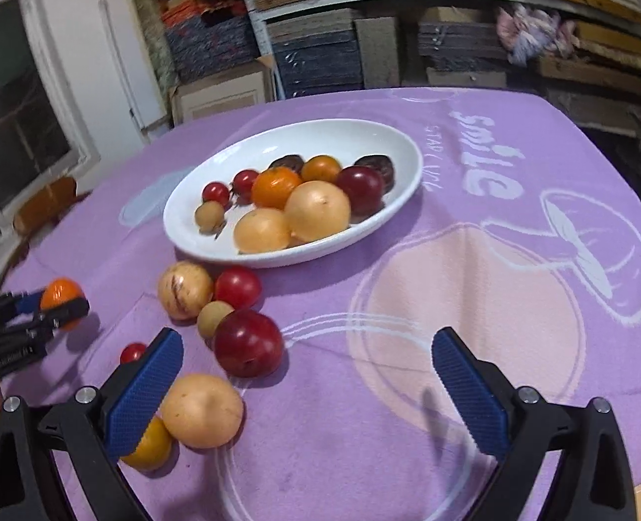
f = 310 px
**Question:** What's the camera depth reading for the spot at column 493, row 418 in inches? Format: JSON
**Answer:** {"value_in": 2.6}

**Question:** farther from camera: the spot at column 272, row 360 or the spot at column 287, row 52? Format: JSON
**Answer:** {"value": "spot at column 287, row 52"}

**Question:** Range to the spot at column 100, row 337 in inches? Format: JSON
**Answer:** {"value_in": 8.4}

**Question:** Report the depth difference of the spot at column 297, row 63 with respect to the spot at column 318, row 208. Answer in inches. Format: JSON
**Answer:** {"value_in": 38.8}

**Question:** Camera-to-spot at column 512, row 83 range in inches? Format: JSON
**Answer:** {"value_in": 36.0}

**Question:** Between the spot at column 493, row 418 and the spot at column 512, row 83, what's the distance in inches? Format: JSON
**Answer:** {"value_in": 53.9}

**Question:** Roughly how far is the spot at column 318, row 208 from the spot at column 297, row 63 in the actual scene in inches? Format: JSON
**Answer:** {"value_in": 51.8}

